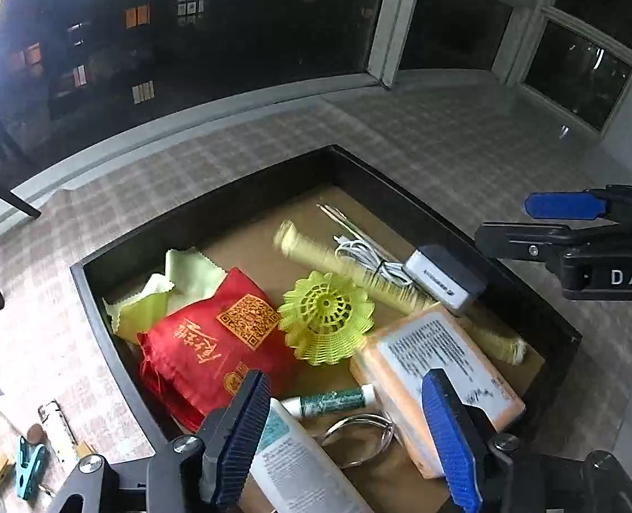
the point at (x=113, y=374) distance from lens: 19.6cm
the point at (x=432, y=229) compared to the point at (x=275, y=480), nearer: The point at (x=275, y=480)
more distant: the point at (x=554, y=98) or the point at (x=461, y=424): The point at (x=554, y=98)
camera range gap the point at (x=448, y=139) over the point at (x=553, y=298): 23.5cm
the point at (x=461, y=424) to the point at (x=113, y=374) dist: 21.7cm
3D dist the point at (x=432, y=229) to the point at (x=448, y=139): 32.8cm
